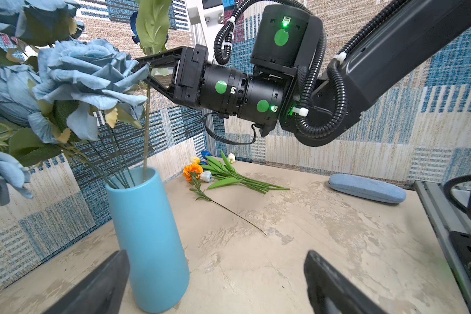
<question>If the dusty-blue roses seen at (89, 73) is pushed straight away from the marigold, which way does the dusty-blue roses seen at (89, 73) slide in the image, right or left?</question>
<answer>Left</answer>
<question>Seen from the reverse side of a transparent slide of this photo, which side of the dusty-blue roses seen at (89, 73) is the marigold on: left or right?</question>
<answer>Left</answer>
<question>Reading the photo as a north-up map, which of the dusty-blue roses seen at (89, 73) or the marigold would you reach first when walking in from its southern edge?</question>
<answer>The marigold</answer>
<question>If fog creeps into the image from the top edge, which of the dusty-blue roses seen at (89, 73) or the marigold is swallowed first?</question>
<answer>The dusty-blue roses</answer>
